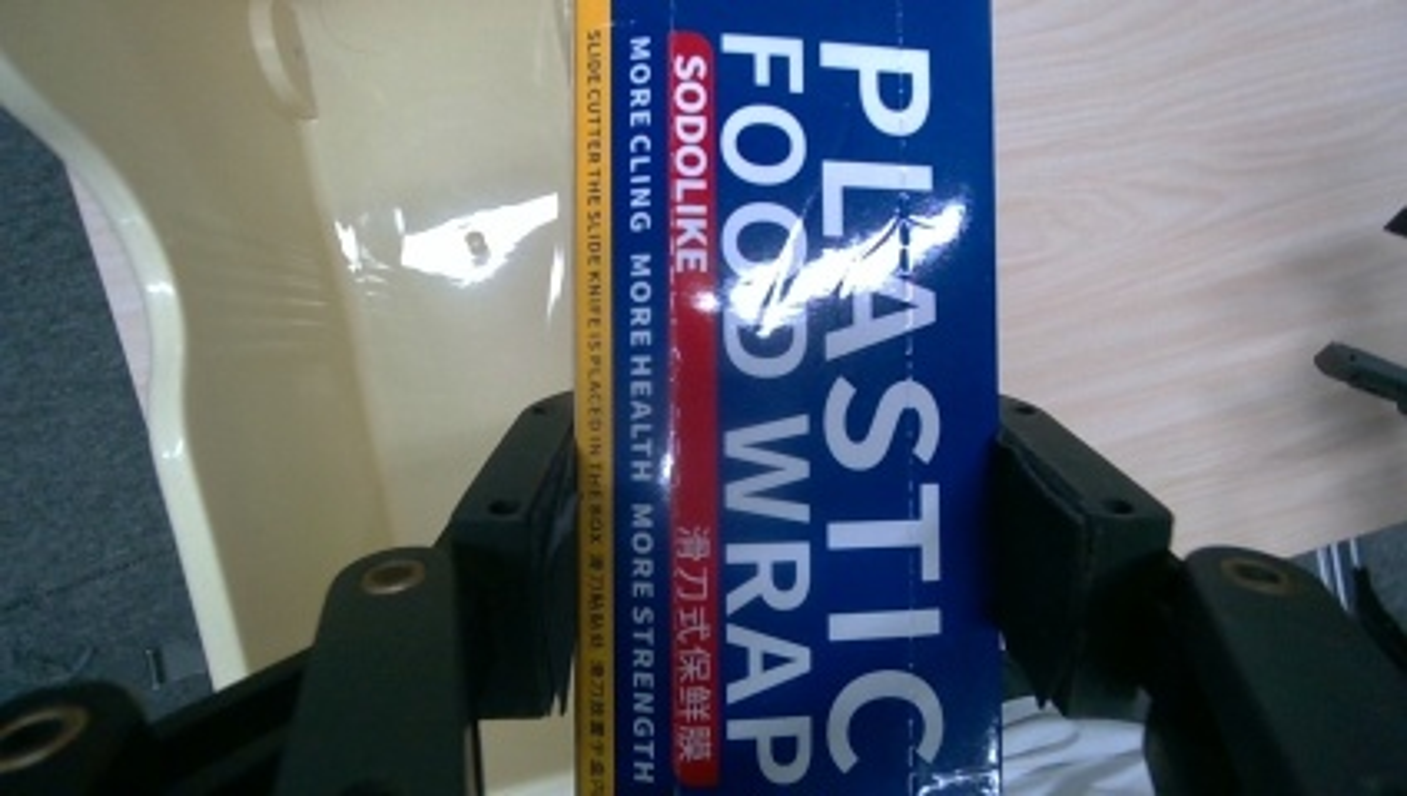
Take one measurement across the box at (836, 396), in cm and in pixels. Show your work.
True size: about 5.2 cm
Edge pixels: (579, 398), (994, 395)
Size in pixels = sqrt((994 - 579)^2 + (398 - 395)^2) = 415 px
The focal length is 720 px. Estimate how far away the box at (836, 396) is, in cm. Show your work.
Distance = focal length * true size / size in pixels = 720 * 5.2 / 415 = 9.0 cm
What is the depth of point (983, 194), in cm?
9.3
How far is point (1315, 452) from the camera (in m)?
0.468
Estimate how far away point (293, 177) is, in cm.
32.6
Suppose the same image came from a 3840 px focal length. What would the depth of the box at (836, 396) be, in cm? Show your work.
Distance = focal length * true size / size in pixels = 3840 * 5.2 / 415 = 48.1 cm
